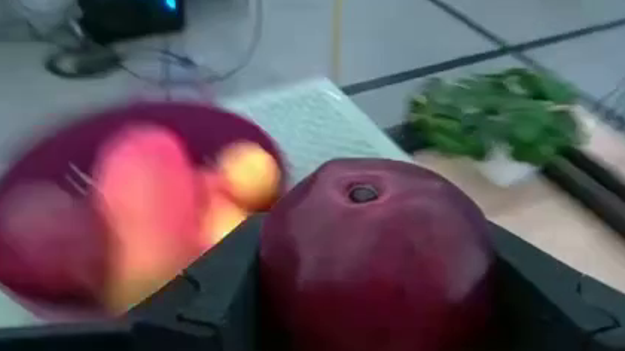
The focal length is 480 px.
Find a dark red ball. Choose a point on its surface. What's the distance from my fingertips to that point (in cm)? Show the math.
Where the fingertips would meet: pixel (366, 231), depth: about 11.0 cm
Dark red ball: pixel (375, 277), depth: about 7.3 cm
Forward = object depth - fingertip depth = 7.3 - 11.0 = -3.7 cm
Right of the fingertips: about -0.2 cm
Down from the fingertips: about 0.1 cm
Distance = sqrt(forward^2 + right^2 + down^2) = sqrt((-3.7)^2 + (-0.2)^2 + 0.1^2) = 3.7 cm
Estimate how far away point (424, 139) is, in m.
0.59
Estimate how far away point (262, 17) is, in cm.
267.5
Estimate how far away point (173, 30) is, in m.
2.46
